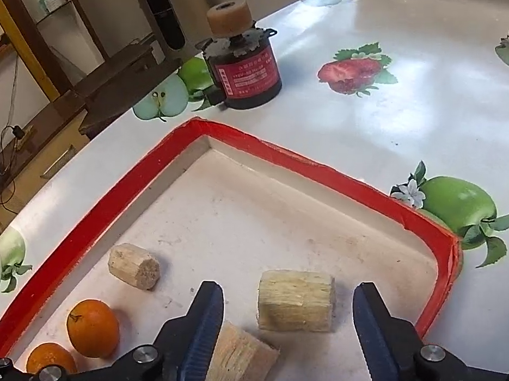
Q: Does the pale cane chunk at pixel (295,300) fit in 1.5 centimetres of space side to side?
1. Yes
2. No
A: 2. No
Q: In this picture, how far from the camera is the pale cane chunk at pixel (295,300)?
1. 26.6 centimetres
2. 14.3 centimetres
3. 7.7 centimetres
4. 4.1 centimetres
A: 2. 14.3 centimetres
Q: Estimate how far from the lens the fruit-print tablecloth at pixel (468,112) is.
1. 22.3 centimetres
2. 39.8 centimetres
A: 1. 22.3 centimetres
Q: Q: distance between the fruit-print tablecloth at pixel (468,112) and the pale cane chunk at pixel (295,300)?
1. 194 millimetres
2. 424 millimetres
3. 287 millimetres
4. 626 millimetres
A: 1. 194 millimetres
